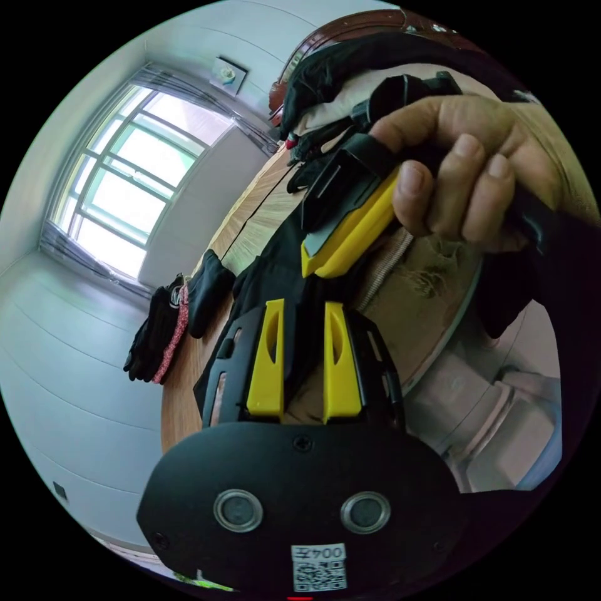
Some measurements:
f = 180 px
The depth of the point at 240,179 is 2.6 metres.
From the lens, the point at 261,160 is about 2.5 metres away.
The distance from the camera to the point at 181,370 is 0.9 metres.
